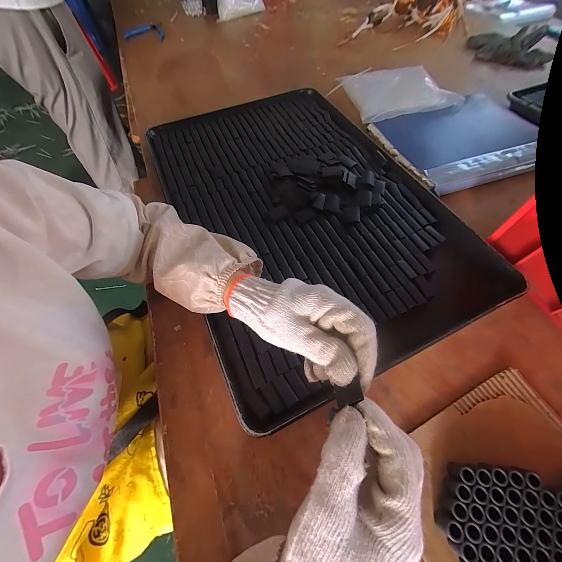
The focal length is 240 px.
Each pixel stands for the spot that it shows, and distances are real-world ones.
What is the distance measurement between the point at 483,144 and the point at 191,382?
68.6 centimetres

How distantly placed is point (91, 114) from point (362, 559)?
1141 millimetres

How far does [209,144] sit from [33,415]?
19.03 inches

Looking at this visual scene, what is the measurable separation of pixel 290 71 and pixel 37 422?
924 millimetres

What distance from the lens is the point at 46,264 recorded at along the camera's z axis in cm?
19.2

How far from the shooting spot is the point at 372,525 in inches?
5.40

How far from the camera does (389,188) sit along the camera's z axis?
0.408 meters

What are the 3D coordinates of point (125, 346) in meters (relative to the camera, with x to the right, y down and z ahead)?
(-0.258, 0.108, 0.396)

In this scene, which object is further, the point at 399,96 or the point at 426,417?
the point at 399,96

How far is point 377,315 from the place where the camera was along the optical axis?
0.998ft

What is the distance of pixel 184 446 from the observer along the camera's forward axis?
0.866 ft

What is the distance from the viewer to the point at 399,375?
0.933ft

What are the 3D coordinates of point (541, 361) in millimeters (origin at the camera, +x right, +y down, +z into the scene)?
(309, 96, 284)

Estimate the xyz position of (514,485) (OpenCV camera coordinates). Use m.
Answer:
(0.209, 0.183, 0.214)

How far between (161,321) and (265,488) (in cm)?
23.6

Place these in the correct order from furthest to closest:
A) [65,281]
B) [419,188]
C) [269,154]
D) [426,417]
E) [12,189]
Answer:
[269,154]
[419,188]
[426,417]
[65,281]
[12,189]

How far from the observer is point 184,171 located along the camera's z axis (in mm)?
437

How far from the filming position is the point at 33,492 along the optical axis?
186mm

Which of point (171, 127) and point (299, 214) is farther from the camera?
point (171, 127)

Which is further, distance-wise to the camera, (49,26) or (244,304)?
(49,26)

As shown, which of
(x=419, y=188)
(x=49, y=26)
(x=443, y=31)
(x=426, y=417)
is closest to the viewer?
(x=426, y=417)

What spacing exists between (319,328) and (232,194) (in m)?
0.307

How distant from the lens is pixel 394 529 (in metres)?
0.134
